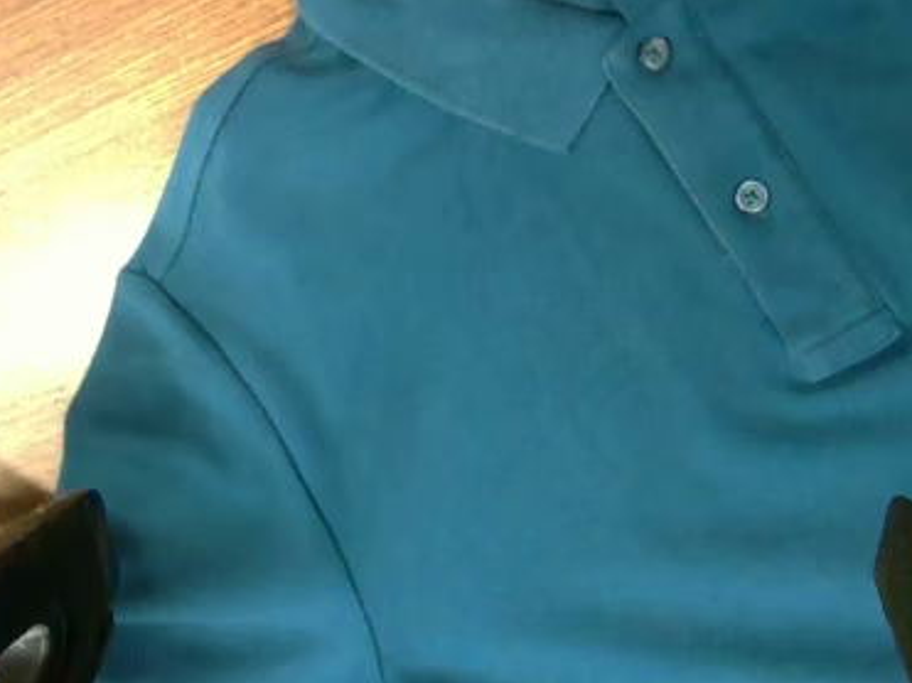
Measured at the fingertips, my distance to the collar is 22.9 centimetres.
For the fingers to line up with the sleeve, the hand should shift 11.5 centimetres to the left.
Measured sideways from the fingers, the position of the shirt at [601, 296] is 3.1 centimetres to the right.
